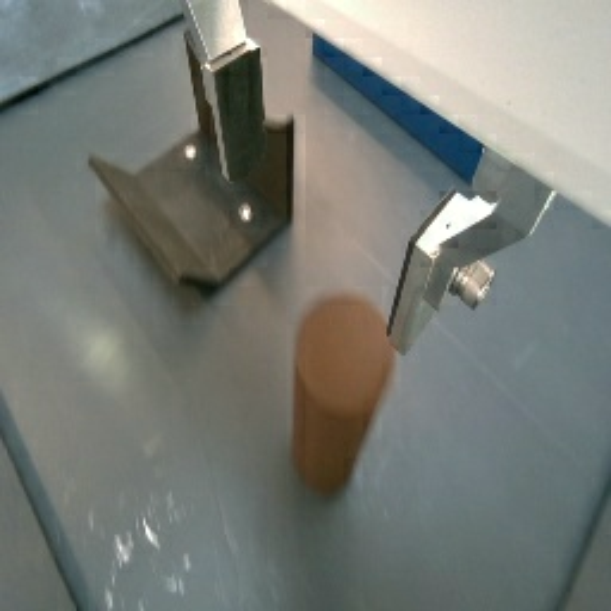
**Judging from the image, how far is the surface at x=368, y=540 from the surface at x=571, y=328?
[A] 9 cm
[B] 19 cm**
[B] 19 cm

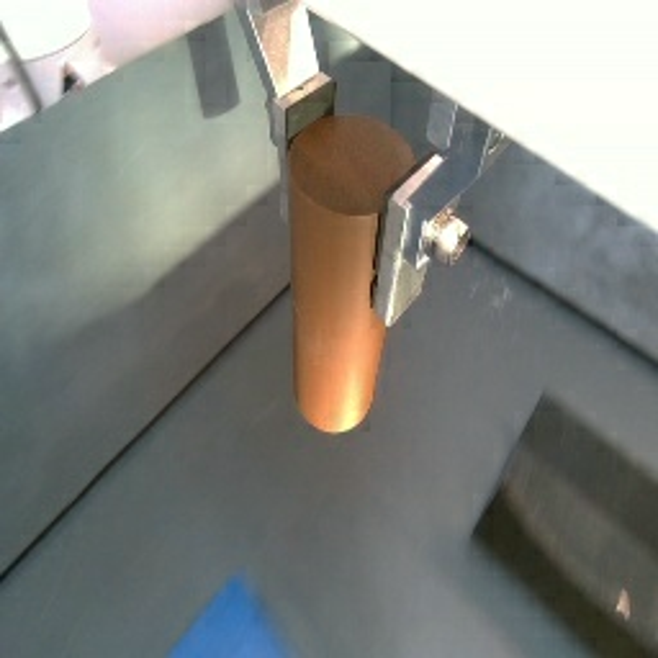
**Judging from the image, how far is the surface at x=70, y=605 from the surface at x=245, y=242?
[A] 14 cm
[B] 50 cm
[C] 27 cm
[D] 8 cm**
[C] 27 cm

